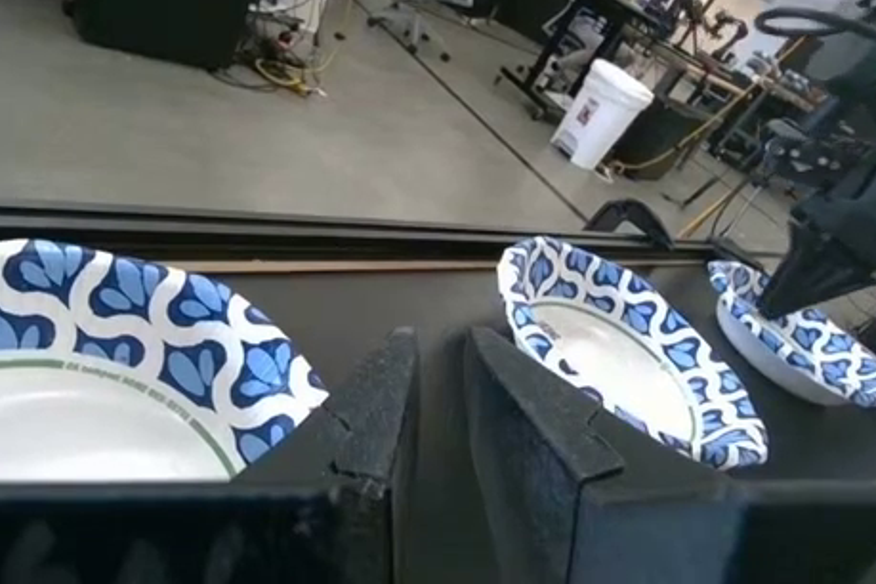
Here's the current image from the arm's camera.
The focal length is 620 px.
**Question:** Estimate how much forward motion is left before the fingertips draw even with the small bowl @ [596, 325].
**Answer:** 304mm

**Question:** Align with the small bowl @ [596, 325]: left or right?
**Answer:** Right

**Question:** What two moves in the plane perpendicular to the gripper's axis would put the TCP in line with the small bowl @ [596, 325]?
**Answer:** Right by 139mm and down by 150mm

